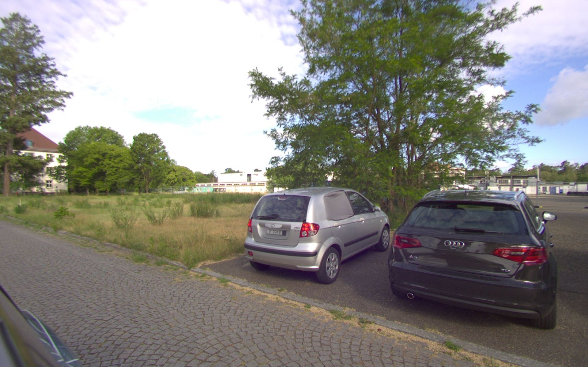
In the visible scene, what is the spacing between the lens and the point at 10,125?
46.1 metres

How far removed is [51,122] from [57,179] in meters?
28.7

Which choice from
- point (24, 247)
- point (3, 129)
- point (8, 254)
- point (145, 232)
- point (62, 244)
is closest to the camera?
point (8, 254)

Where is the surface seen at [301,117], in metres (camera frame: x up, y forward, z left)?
(1.98, 9.57, -0.38)

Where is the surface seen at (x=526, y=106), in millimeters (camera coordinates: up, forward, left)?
(2259, 9339, -7243)

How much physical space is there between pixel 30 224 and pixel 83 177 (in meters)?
57.9

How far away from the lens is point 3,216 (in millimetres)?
18799

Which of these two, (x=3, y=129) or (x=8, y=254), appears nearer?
(x=8, y=254)

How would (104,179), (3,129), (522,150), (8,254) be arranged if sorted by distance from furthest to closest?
(104,179) > (3,129) > (522,150) > (8,254)

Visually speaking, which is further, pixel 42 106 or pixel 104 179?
pixel 104 179

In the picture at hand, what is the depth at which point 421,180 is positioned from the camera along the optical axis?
49.6ft

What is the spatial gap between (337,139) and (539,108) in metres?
6.19

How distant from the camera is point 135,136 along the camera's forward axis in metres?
55.4

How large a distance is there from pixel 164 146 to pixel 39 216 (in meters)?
43.9

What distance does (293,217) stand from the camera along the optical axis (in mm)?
5142

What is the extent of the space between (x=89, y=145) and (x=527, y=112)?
3395 inches

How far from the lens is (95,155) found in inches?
2455

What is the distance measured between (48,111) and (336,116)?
67.3 meters

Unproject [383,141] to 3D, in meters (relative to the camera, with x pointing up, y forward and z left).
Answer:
(1.54, 11.80, -3.64)

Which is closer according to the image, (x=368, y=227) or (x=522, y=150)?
(x=368, y=227)

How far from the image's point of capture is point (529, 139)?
12625 mm

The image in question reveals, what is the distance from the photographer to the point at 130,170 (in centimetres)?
5474

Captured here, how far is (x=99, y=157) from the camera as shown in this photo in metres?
60.6
